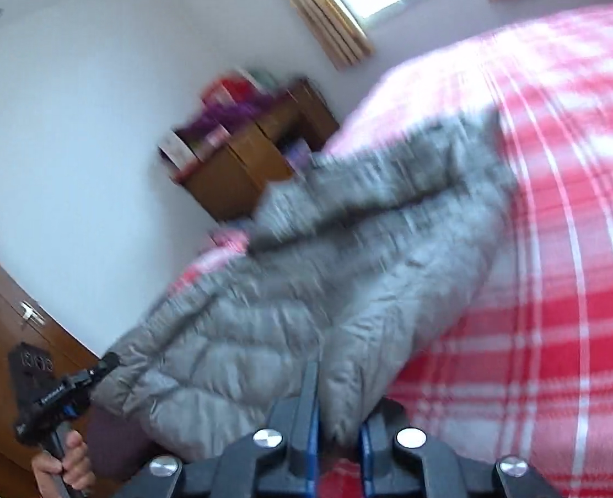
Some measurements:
the surface at (99,301) rearward offset from the surface at (558,448) ... 1.45m
the surface at (253,16) z-depth ... 2.19m
the surface at (114,299) depth (from camera) ... 1.65m
